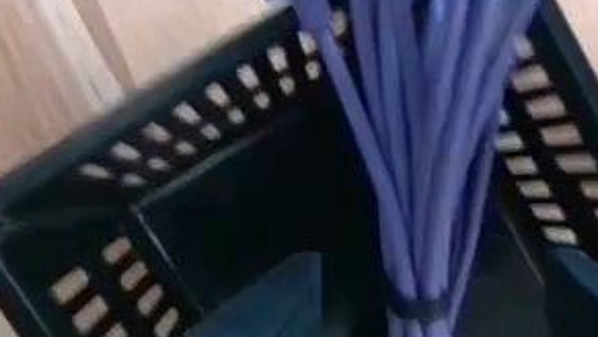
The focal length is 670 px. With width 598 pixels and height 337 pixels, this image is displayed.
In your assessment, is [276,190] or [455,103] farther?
[276,190]

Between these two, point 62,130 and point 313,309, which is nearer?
point 313,309

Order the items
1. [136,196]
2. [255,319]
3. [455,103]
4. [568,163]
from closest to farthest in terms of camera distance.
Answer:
[255,319] → [455,103] → [568,163] → [136,196]

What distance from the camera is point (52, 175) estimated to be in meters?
0.123

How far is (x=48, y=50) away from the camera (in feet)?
0.571

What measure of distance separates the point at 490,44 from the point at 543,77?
1.04 inches

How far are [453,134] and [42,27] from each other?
0.369 feet

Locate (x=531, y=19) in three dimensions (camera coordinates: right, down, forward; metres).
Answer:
(0.044, -0.028, 0.122)

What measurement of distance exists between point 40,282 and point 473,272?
10.8cm

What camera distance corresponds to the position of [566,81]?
12.5cm

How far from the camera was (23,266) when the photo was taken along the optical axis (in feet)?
0.408

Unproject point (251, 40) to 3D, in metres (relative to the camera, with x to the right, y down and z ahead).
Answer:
(-0.008, -0.023, 0.120)

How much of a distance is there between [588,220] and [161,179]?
10.3 centimetres

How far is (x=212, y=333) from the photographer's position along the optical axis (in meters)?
0.077

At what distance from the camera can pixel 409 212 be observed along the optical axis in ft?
0.384

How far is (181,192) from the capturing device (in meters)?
0.174

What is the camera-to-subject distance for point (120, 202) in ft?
0.539

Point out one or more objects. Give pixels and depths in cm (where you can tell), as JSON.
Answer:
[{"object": "coiled purple USB cable", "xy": [407, 38]}, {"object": "black basket", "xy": [101, 247], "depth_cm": 15.0}]
